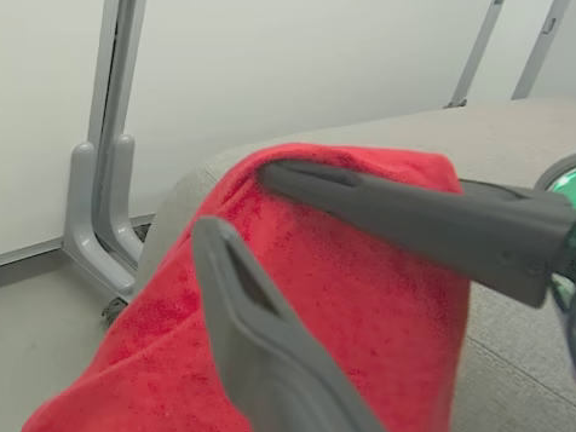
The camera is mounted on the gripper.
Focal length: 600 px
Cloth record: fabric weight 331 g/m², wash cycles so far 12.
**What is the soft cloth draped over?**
The cloth is draped over a grey fabric-covered surface that looks like a seat.

**I'm trying to tell which is farther from the camera, the surface at 533,5 or the held clothing at 147,431.**
the surface at 533,5

**What's the camera depth reading for the surface at 114,205? A rough figure will do.**
about 0.94 m

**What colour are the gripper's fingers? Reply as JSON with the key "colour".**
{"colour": "dark grey"}

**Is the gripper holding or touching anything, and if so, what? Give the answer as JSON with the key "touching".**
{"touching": "fabric"}

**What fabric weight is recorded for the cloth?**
331 g/m²

